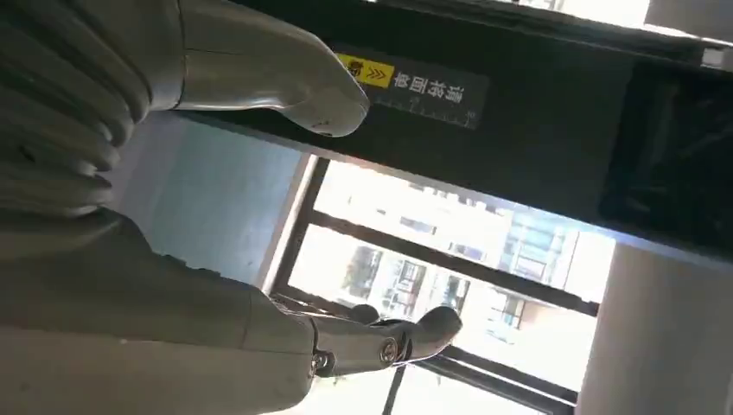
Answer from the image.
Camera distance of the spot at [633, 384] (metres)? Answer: 1.85
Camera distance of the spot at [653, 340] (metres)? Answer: 1.87
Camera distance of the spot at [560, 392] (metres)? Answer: 2.17
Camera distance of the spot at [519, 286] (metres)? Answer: 2.35
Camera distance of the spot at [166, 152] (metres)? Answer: 0.39
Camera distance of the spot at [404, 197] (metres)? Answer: 2.60
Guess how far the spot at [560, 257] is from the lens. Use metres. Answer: 2.36
